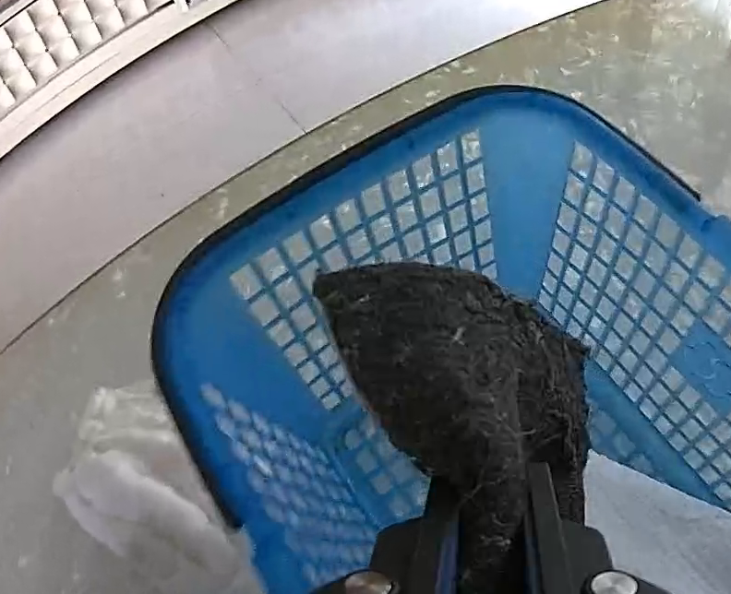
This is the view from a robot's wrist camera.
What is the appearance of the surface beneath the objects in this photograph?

The surface is a greyish-beige one with a mottled, marble-like pattern.

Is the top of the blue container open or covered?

The top of the blue container is open.

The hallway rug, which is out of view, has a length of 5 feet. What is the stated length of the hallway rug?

The stated length of the hallway rug is 5 feet.

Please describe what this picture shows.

A gripper holds a dark, fuzzy piece of fabric over a blue plastic basket with lattice sides, with white cloth-like material nearby.

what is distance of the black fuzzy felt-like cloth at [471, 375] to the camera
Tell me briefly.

Depth: 109 millimeters.

